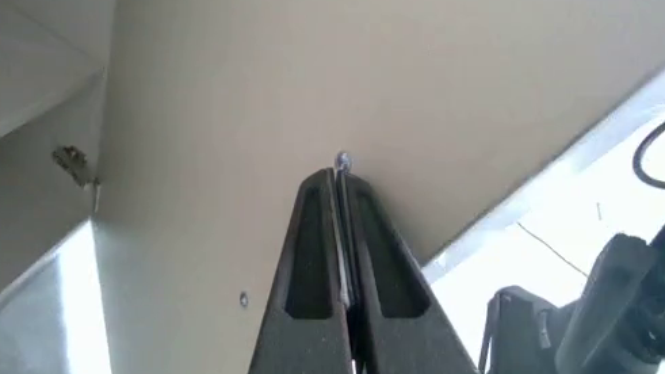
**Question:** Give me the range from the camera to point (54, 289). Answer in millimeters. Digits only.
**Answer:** 661

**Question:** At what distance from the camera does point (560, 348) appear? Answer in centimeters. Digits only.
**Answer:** 40.5

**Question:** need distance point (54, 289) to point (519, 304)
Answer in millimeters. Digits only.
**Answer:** 662

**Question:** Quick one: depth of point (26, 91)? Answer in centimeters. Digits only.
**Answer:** 41.2

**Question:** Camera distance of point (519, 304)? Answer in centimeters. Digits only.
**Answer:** 44.7

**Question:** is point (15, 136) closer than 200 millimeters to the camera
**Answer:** no

